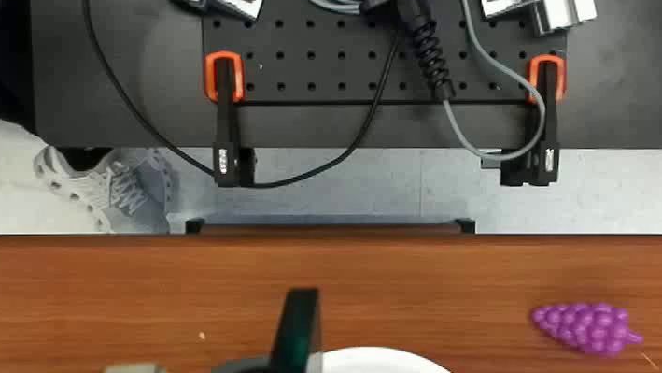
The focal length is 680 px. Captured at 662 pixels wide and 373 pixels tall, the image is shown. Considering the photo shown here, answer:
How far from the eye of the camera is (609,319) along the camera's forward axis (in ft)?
1.779

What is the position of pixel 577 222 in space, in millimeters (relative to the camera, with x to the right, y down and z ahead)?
(522, 76, 1410)

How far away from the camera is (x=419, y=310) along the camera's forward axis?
0.567m

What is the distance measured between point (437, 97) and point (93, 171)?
887 mm

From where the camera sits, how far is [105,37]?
62.7 cm

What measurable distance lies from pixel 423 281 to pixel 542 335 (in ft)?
0.371

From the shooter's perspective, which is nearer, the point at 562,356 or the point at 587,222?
the point at 562,356

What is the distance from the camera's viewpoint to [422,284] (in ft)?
1.860

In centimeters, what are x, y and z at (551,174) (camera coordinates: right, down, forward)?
(18.6, -1.0, 56.5)

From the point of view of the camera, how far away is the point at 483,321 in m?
0.565

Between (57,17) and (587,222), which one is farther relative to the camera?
(587,222)

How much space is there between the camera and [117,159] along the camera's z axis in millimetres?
1317

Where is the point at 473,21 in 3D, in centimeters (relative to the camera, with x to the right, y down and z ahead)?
(12.3, -14.2, 59.1)

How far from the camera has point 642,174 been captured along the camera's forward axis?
139.9cm

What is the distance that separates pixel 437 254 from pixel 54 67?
37.1cm

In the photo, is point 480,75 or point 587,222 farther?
point 587,222

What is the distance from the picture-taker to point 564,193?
1.408 m

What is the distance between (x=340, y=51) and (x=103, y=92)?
21.2 centimetres

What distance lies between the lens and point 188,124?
2.071ft

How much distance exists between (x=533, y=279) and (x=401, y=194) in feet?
2.815

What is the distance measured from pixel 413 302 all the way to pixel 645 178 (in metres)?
1.028
